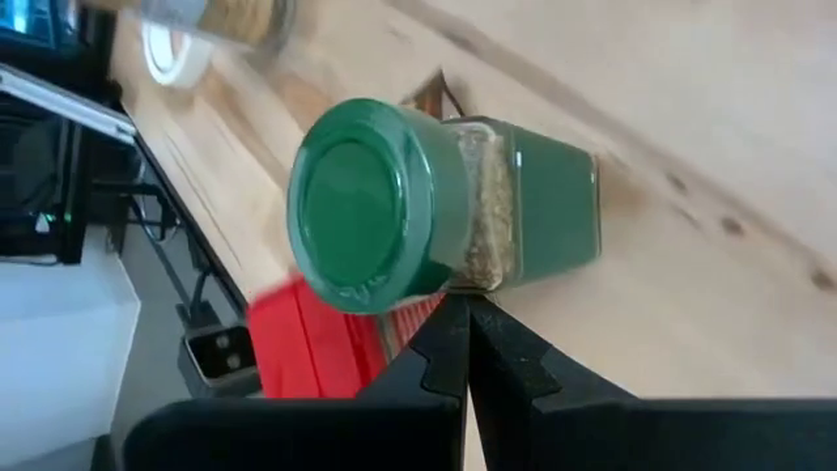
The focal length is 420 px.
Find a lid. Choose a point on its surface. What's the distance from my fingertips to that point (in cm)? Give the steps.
Where the fingertips would meet: at (467, 309), depth ≈ 10.9 cm
Lid: at (364, 224), depth ≈ 8.9 cm
Ahead = object depth - fingertip depth = 8.9 - 10.9 = -2.0 cm
Right of the fingertips ≈ -2.4 cm
Down from the fingertips ≈ -2.1 cm
Total distance = √(ahead² + right² + down²) = √((-2.0)² + (-2.4)² + (-2.1)²) = 3.8 cm
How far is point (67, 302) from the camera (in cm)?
214.3
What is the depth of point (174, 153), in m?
0.395
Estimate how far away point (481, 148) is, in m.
0.099
